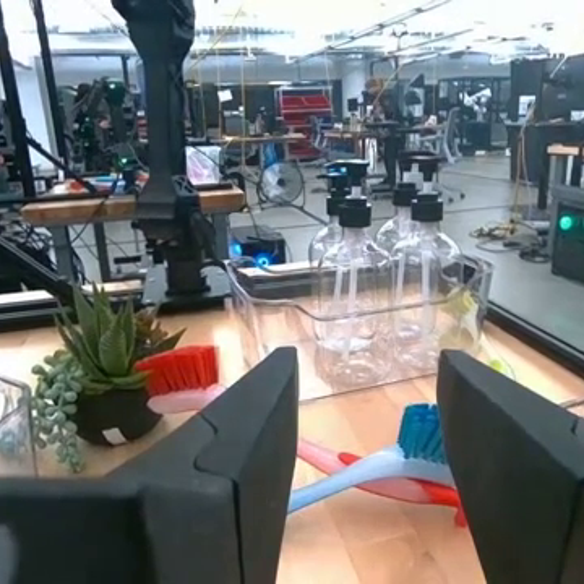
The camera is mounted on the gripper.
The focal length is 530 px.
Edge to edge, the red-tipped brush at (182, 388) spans 5.7 centimetres.
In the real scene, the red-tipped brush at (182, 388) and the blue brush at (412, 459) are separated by 17.5 centimetres, point to point.
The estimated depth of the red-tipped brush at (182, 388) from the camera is 39.4 centimetres.
